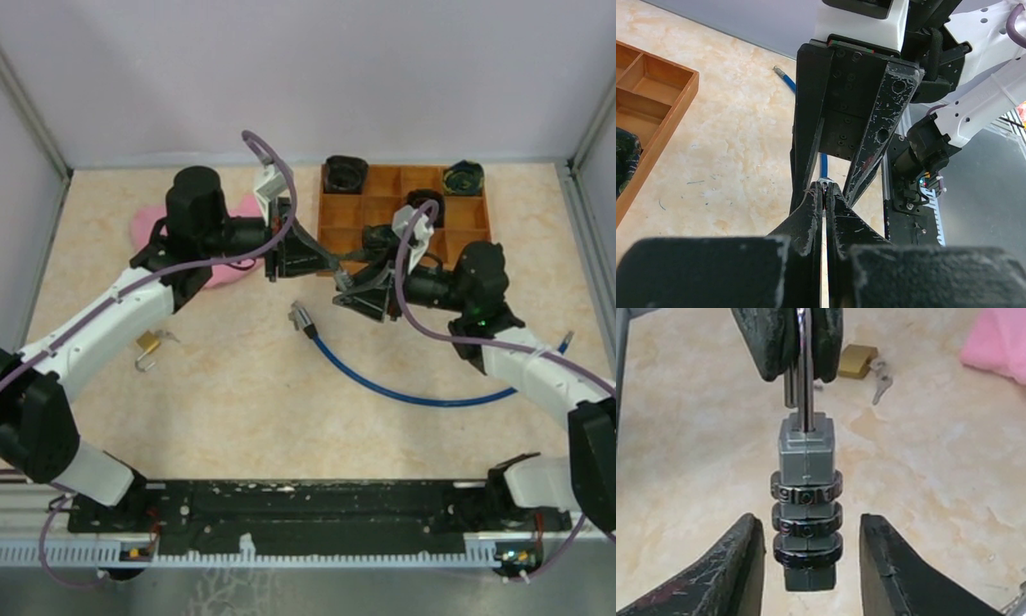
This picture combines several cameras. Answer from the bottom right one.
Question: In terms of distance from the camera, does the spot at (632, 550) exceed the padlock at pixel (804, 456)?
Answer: yes

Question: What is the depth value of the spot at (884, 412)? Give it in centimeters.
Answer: approx. 50.8 centimeters

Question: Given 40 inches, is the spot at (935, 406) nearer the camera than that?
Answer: yes

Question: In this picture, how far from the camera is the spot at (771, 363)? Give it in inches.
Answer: approx. 4.1 inches

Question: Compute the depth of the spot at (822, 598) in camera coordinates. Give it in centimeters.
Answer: approx. 40.8 centimeters

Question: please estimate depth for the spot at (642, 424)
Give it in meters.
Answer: approx. 0.598 meters

